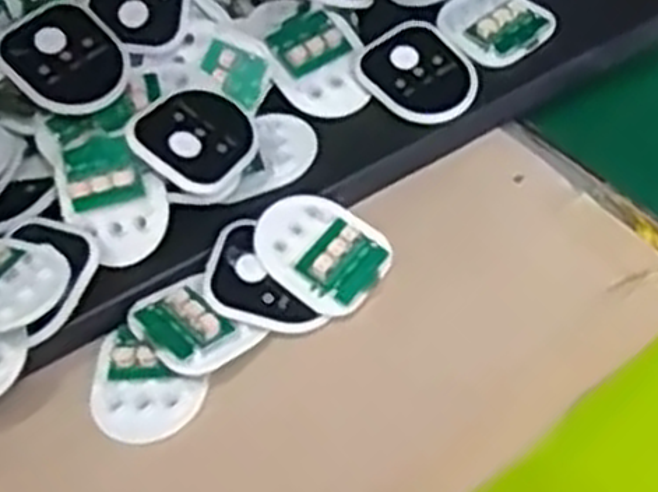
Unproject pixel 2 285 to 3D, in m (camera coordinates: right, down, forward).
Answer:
(-0.135, 0.016, 0.445)

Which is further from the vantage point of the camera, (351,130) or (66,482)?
(351,130)

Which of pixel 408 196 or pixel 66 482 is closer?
pixel 66 482

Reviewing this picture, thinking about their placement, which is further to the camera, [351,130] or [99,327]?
[351,130]

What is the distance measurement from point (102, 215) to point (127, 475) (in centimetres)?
11.5

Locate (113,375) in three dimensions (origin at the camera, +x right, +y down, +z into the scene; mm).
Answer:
(-90, 54, 451)

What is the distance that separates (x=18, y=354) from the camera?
1.451 ft

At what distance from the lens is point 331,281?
0.45 m

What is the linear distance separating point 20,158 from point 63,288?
83 millimetres

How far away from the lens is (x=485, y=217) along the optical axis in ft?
1.58

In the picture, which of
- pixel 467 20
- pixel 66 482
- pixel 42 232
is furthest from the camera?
pixel 467 20

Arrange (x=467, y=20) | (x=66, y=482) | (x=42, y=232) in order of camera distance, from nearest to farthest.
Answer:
(x=66, y=482), (x=42, y=232), (x=467, y=20)

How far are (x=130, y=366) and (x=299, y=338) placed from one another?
7.1cm

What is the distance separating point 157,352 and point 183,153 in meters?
0.09

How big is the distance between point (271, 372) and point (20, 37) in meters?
0.20

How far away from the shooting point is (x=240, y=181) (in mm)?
485

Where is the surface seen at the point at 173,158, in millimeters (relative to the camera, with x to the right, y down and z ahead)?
(-67, -38, 460)

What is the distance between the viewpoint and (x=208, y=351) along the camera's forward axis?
439mm

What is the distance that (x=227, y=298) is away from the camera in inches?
17.85

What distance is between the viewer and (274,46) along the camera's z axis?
52.0 cm

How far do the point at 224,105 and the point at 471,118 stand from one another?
0.394 feet

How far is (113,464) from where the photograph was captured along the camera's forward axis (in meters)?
0.43

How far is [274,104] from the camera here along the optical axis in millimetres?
518
